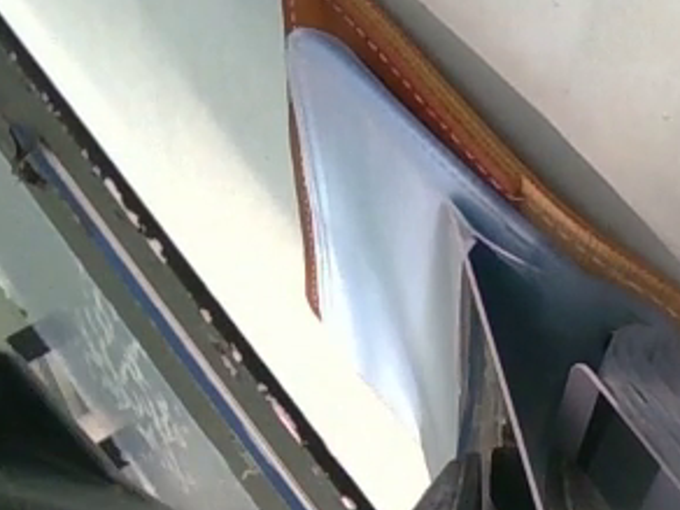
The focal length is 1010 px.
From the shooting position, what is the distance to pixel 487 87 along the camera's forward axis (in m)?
0.140

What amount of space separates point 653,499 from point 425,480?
0.132 metres

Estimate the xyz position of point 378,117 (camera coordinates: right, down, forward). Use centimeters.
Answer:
(0.6, -2.0, 15.0)

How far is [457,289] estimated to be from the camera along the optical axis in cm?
14.8

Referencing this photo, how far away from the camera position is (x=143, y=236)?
1.216 ft

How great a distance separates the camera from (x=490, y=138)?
0.138 meters

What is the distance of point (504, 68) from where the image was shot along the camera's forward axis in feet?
0.442

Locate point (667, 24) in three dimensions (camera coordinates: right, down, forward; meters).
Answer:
(0.035, -0.024, 0.105)

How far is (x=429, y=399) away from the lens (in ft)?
0.609

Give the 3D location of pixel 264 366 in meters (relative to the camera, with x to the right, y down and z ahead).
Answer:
(-0.023, 0.037, 0.334)

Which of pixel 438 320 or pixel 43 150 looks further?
pixel 43 150

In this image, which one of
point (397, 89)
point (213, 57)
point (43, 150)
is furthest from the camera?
point (43, 150)

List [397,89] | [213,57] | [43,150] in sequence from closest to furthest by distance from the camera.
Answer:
1. [397,89]
2. [213,57]
3. [43,150]

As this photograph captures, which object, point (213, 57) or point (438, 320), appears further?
point (213, 57)

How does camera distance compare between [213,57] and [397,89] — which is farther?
[213,57]

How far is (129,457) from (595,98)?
0.752 metres

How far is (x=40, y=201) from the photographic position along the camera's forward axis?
0.491 m

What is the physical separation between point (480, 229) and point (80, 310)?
19.05 inches

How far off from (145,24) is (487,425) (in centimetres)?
15.0

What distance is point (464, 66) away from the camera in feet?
0.470

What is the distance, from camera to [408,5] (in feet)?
0.489

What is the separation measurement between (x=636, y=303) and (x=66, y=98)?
0.286m

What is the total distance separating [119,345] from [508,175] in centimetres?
41.9
